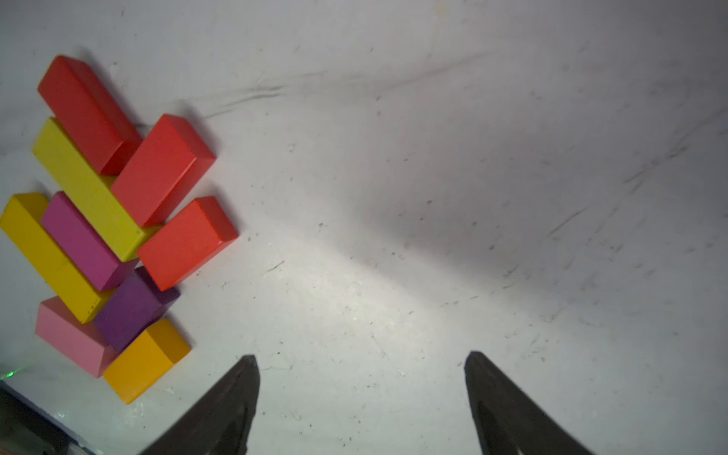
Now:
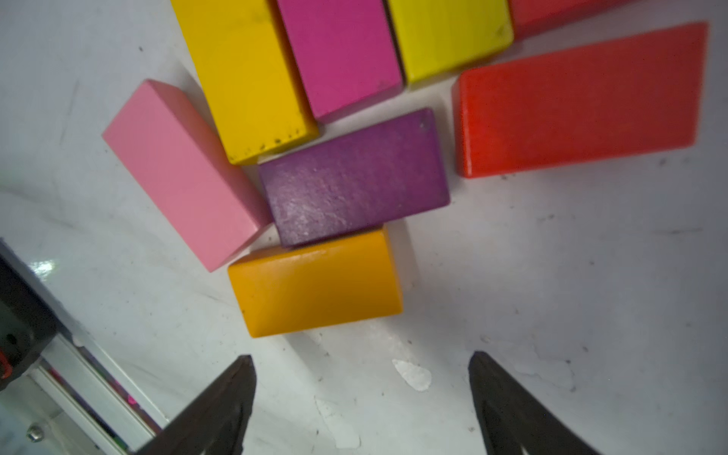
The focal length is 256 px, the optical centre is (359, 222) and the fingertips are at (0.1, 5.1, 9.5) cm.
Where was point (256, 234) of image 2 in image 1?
[105, 351]
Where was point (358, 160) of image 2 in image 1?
[122, 302]
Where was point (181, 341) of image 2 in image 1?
[117, 421]
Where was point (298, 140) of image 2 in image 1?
[99, 303]
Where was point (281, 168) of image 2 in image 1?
[100, 318]
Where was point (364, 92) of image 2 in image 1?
[110, 273]
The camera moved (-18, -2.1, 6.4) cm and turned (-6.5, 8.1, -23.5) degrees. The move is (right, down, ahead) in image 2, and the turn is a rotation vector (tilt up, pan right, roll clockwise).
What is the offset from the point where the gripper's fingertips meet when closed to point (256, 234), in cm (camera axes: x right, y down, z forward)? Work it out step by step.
Same point in image 1: (105, 351)
Lens distortion: small
Corrected for the turn = (105, 351) rotated by (6.5, -8.1, 23.5) degrees = (-1, 203)
Disparity in x = -1 - 256 = -257 px
Pixels from centre = -1 - 359 = -360 px
Depth = (focal length · move right - pixels from centre · move ahead) / disparity = (256 · (-18) - (-360) · 6.4) / (-257) = (-4608 - (-2304)) / (-257) = -2304 / (-257) = 9.0 cm
Right of the camera = (x - centre x) · depth / focal length = (256 - 359) · 9.0 / 256 = -3.6 cm
Down from the camera = (y - centre y) · depth / focal length = (234 - 222) · 9.0 / 256 = 0.4 cm
From the fingertips = (right, down, depth) - fingertips = (-3.6, 0.4, 9.0) - (0.1, 5.1, 9.5) = (-3.7, -4.7, -0.5) cm
If I closed now, would that point be between the fingertips? no
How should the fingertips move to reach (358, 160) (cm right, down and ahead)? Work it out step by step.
Same point in image 1: (122, 302)
Lens distortion: small
Corrected for the turn = (122, 302) rotated by (6.5, -8.1, 23.5) degrees = (38, 159)
Disparity in x = 38 - 358 = -320 px
Pixels from centre = 38 - 359 = -321 px
Depth = (focal length · move right - pixels from centre · move ahead) / disparity = (256 · (-18) - (-321) · 6.4) / (-320) = (-4608 - (-2054.4)) / (-320) = -2553.6 / (-320) = 8.0 cm
Right of the camera = (x - centre x) · depth / focal length = (358 - 359) · 8.0 / 256 = 0.0 cm
Down from the camera = (y - centre y) · depth / focal length = (160 - 222) · 8.0 / 256 = -1.9 cm
From the fingertips = (right, down, depth) - fingertips = (0.0, -1.9, 8.0) - (0.1, 5.1, 9.5) = (-0.1, -7.0, -1.5) cm
If I closed now, would that point be between the fingertips? no
